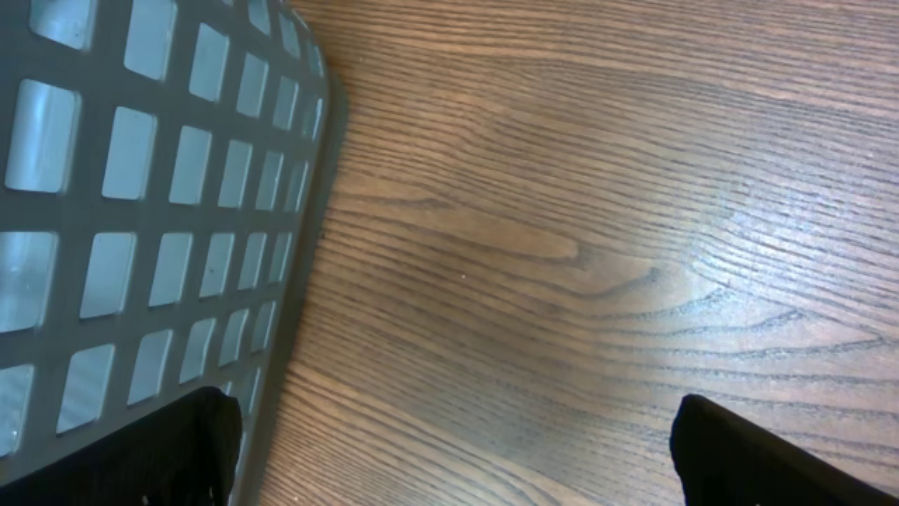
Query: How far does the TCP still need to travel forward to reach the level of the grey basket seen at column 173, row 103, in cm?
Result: approximately 7.4 centimetres
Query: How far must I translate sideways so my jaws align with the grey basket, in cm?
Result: left 8.5 centimetres
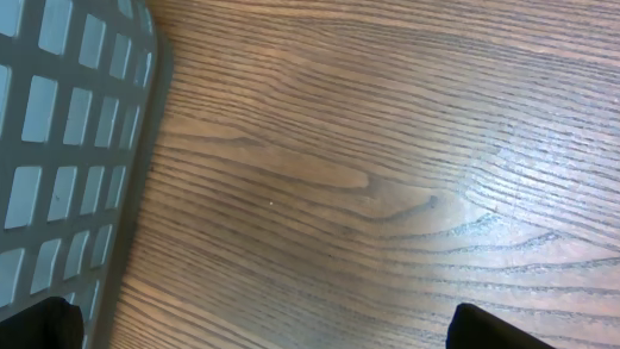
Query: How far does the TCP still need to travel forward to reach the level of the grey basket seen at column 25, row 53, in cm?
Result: approximately 7.4 centimetres
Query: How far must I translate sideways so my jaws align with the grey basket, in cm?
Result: left 8.4 centimetres
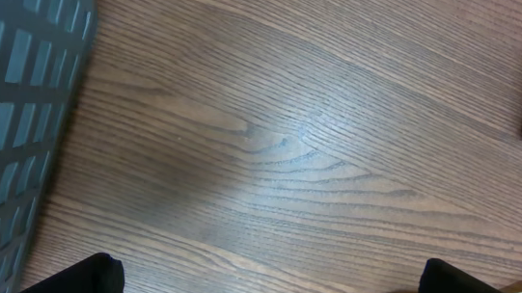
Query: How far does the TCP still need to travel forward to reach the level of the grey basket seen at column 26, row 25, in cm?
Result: approximately 9.1 centimetres
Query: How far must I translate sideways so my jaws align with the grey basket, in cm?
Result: left 11.5 centimetres
